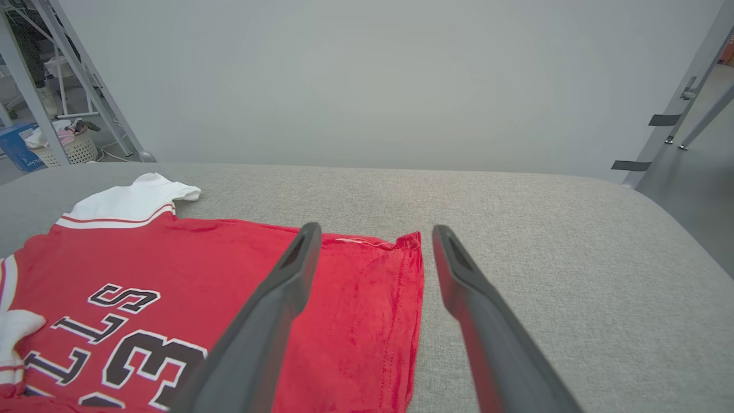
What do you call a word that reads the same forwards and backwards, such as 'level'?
A palindrome
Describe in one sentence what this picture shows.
A two-fingered gripper hovers over a grey, textured surface where a red garment with white trim and dark, white-outlined lettering lies, with a plain pale panel behind it.
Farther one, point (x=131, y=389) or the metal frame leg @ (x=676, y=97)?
metal frame leg @ (x=676, y=97)
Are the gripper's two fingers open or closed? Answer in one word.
Open
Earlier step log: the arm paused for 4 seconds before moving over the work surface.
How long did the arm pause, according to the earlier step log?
4 seconds
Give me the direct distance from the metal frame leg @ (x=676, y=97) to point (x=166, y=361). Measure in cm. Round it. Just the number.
76
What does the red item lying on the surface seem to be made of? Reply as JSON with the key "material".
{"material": "fabric"}
